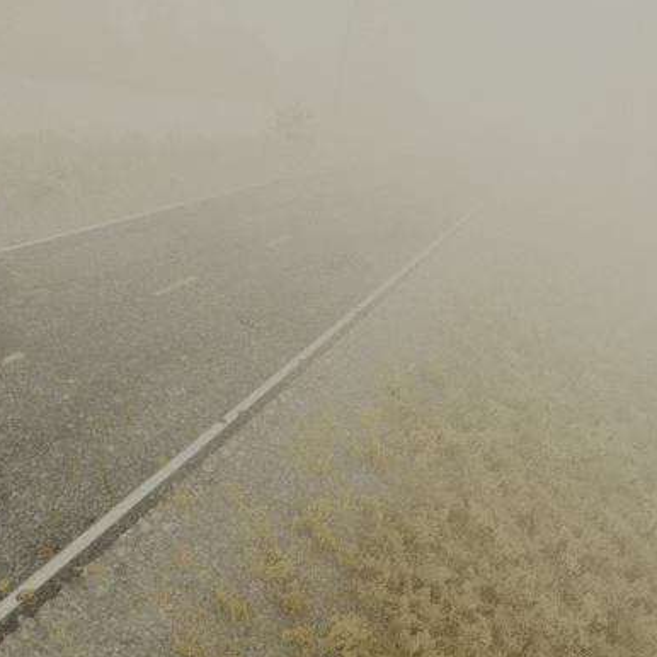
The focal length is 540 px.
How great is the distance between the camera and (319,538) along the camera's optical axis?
802 centimetres

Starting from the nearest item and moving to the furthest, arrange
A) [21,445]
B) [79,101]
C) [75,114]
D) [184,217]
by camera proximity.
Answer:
[21,445]
[184,217]
[75,114]
[79,101]

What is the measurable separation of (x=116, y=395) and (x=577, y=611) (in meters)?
8.32

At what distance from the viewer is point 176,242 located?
604 inches

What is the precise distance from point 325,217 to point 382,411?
11.2m

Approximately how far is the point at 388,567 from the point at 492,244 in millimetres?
18987

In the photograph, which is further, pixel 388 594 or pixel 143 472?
pixel 143 472

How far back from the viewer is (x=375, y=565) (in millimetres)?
7766

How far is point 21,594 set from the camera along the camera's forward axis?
6031 mm

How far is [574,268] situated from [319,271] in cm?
1315

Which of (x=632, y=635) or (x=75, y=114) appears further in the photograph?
(x=75, y=114)

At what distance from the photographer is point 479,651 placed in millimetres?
7193

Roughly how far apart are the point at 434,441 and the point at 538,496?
83.8 inches

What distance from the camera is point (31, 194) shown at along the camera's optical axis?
15.3 m

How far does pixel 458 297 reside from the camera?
17923 millimetres

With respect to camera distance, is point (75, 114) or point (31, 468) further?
point (75, 114)

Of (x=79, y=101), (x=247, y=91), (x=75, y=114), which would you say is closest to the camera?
(x=75, y=114)

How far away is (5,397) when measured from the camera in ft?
28.0
